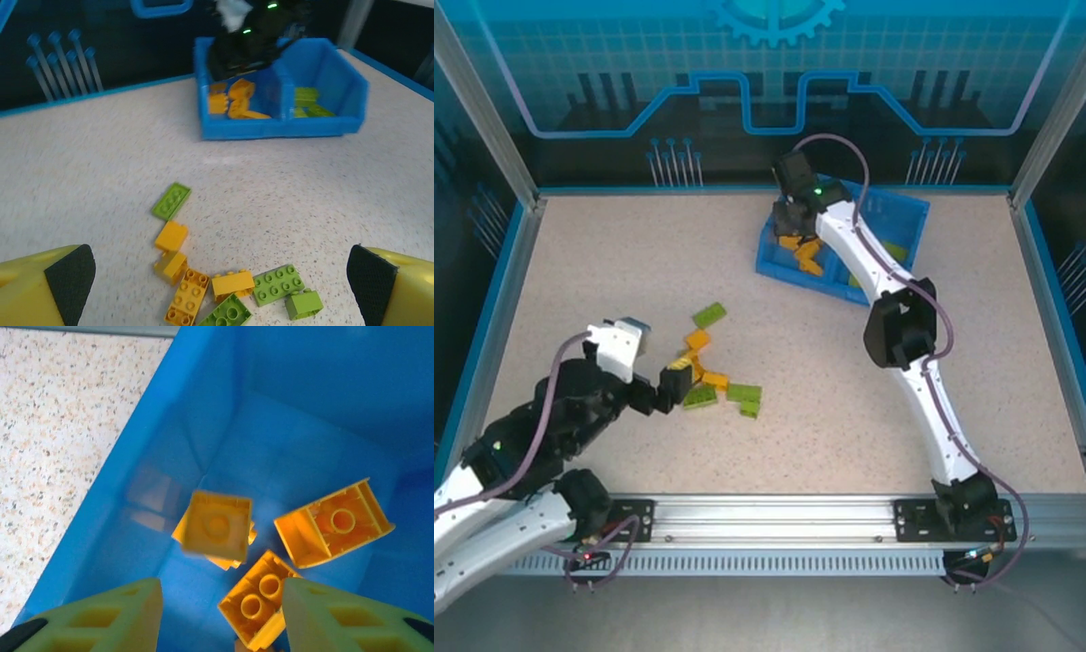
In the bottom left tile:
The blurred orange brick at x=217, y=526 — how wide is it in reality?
~3.7 centimetres
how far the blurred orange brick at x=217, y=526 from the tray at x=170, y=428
~7.2 centimetres
